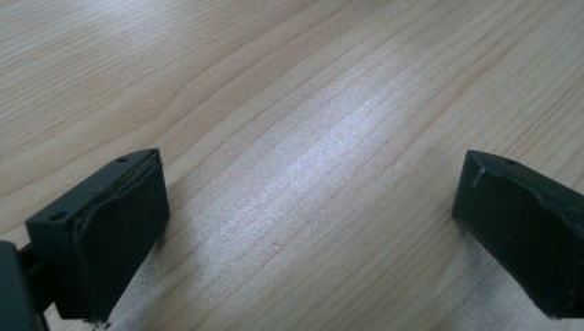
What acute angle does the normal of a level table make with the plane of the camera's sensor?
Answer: Around 68 degrees.
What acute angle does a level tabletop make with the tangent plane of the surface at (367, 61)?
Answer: Around 0 degrees.
